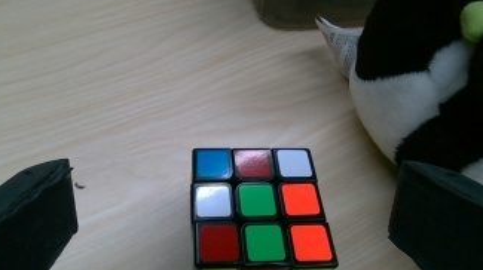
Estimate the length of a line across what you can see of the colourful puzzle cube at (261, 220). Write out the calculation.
True span ≈ 5.4 cm
Endpoints: (192, 224), (324, 217)
Span in pixels = √((324 - 192)² + (224 - 217)²) = 132 px
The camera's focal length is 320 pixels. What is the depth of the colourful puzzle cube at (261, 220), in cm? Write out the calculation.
Distance = focal length × true span / span in pixels = 320 × 5.4 / 132 = 13.1 cm
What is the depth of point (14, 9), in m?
0.31
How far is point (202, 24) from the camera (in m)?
0.30
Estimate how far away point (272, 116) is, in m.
0.24
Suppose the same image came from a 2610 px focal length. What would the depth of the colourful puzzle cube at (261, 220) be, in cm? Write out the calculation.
Distance = focal length × true span / span in pixels = 2610 × 5.4 / 132 = 106.8 cm
